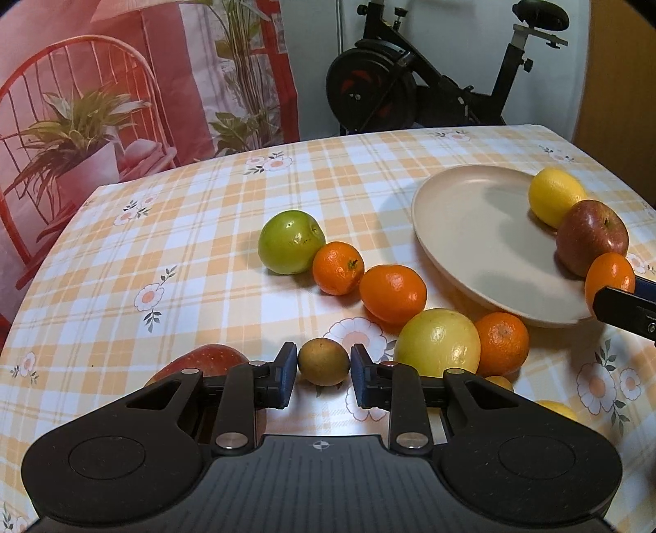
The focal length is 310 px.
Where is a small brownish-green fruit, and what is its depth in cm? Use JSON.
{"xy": [323, 361], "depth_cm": 15.4}
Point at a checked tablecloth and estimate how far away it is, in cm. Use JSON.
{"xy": [184, 229], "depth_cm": 29.1}
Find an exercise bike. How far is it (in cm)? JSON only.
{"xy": [410, 82], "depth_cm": 101.1}
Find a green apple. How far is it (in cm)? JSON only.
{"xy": [291, 242], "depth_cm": 20.3}
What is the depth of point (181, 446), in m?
0.054
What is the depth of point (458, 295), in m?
0.198
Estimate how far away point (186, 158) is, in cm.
64.8
